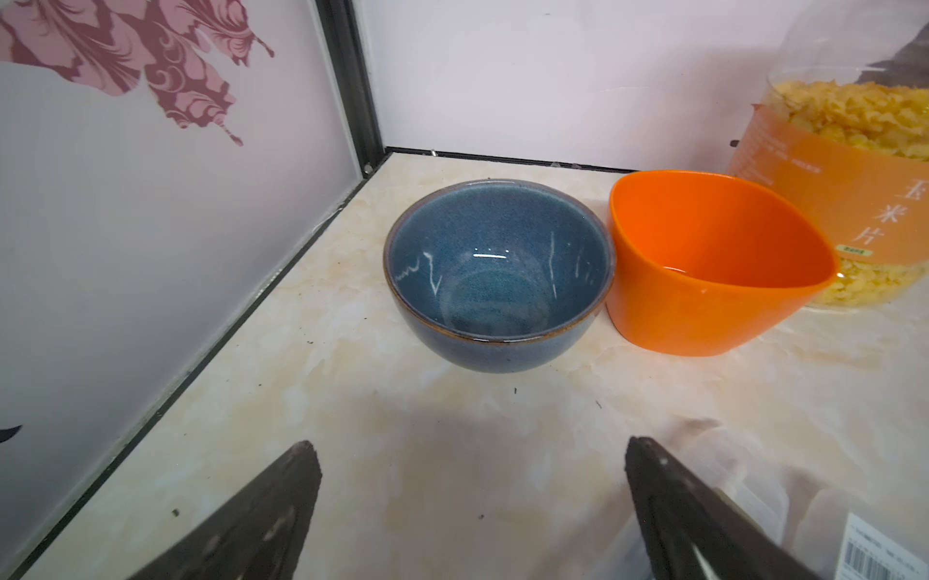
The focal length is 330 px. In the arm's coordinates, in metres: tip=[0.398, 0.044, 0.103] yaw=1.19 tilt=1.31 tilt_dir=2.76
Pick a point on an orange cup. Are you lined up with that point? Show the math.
Orange cup: at (704, 266)
Going straight down, the gripper lands at: (472, 540)
Offset right in the image ≈ 0.177 m
Offset up in the image ≈ 0.152 m
Image right, in the arm's axes = (cos(yaw), sin(yaw)) = (cos(1.19), sin(1.19)) = (0.372, 0.928)
Image up, in the arm's axes = (-sin(yaw), cos(yaw)) = (-0.928, 0.372)
Move = offset right · image right + offset up · image up = 0.177 · (0.372, 0.928) + 0.152 · (-0.928, 0.372) = (-0.075, 0.221) m
Target = tip + move = (0.398, 0.044) + (-0.075, 0.221) = (0.323, 0.265) m
Length of the move = √((-0.075)² + 0.221²) = 0.233 m
Lined up (within 0.02 m)? 0.233 ≥ 0.02, so no
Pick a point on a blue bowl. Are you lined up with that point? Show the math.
Blue bowl: at (498, 281)
Going straight down, the gripper lands at: (472, 540)
Offset right in the image ≈ 0.022 m
Offset up in the image ≈ 0.148 m
Image right, in the arm's axes = (cos(yaw), sin(yaw)) = (cos(1.19), sin(1.19)) = (0.372, 0.928)
Image up, in the arm's axes = (-sin(yaw), cos(yaw)) = (-0.928, 0.372)
Move = offset right · image right + offset up · image up = 0.022 · (0.372, 0.928) + 0.148 · (-0.928, 0.372) = (-0.129, 0.075) m
Target = tip + move = (0.398, 0.044) + (-0.129, 0.075) = (0.269, 0.119) m
Length of the move = √((-0.129)² + 0.075²) = 0.149 m
Lined up (within 0.02 m)? 0.149 ≥ 0.02, so no
